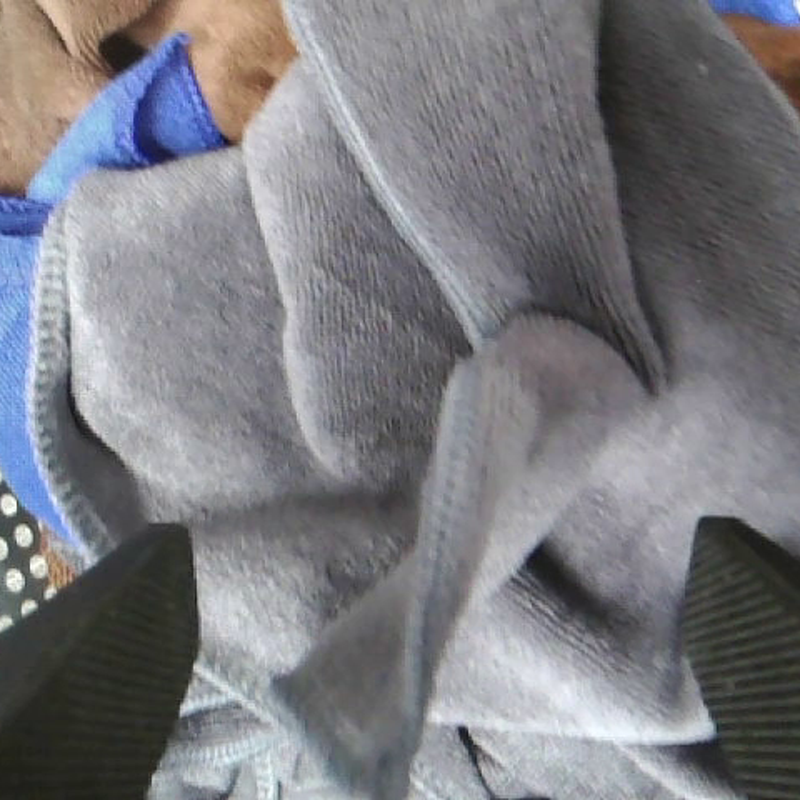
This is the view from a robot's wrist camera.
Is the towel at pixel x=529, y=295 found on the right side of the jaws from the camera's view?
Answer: Yes.
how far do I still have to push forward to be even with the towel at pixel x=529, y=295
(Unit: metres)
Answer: 0.042
